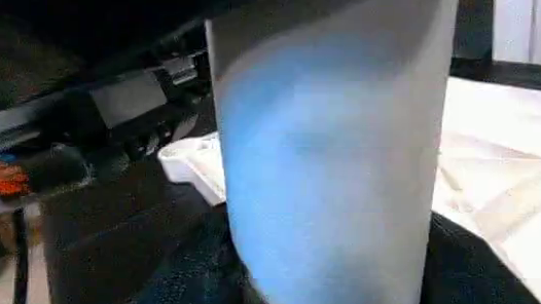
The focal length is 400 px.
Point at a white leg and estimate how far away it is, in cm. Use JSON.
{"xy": [331, 66], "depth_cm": 5.9}
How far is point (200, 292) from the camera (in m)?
0.070
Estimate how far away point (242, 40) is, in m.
0.063
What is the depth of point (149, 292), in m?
0.071
